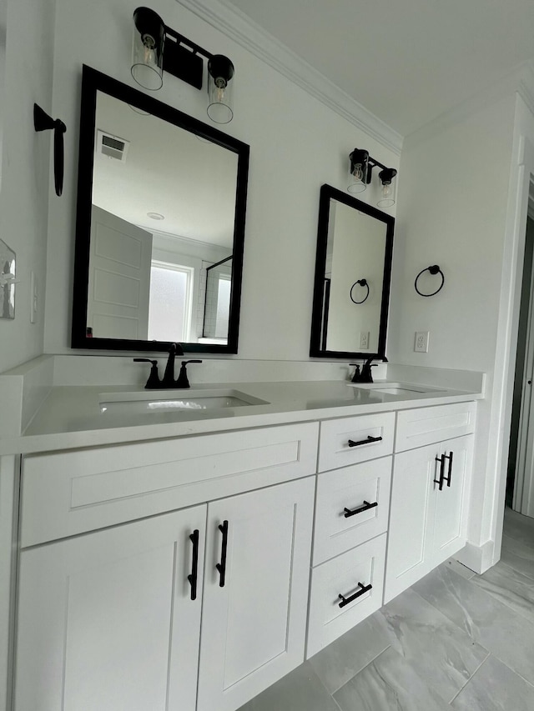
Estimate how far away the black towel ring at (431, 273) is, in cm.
181.3
